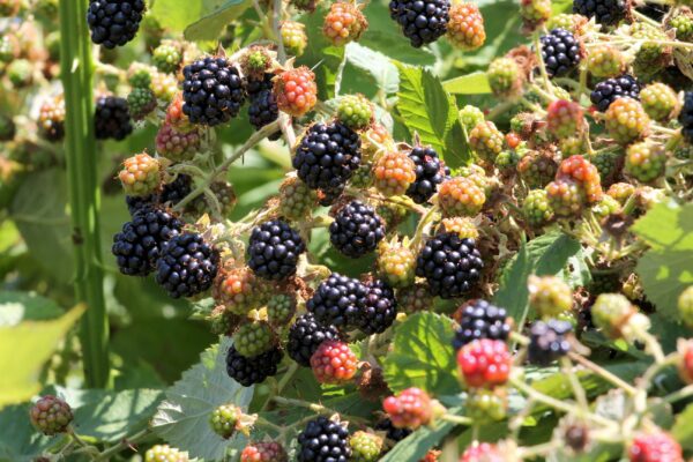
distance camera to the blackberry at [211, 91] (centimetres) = 49.4
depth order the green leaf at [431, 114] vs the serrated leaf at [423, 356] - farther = green leaf
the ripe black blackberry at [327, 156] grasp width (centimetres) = 2.1
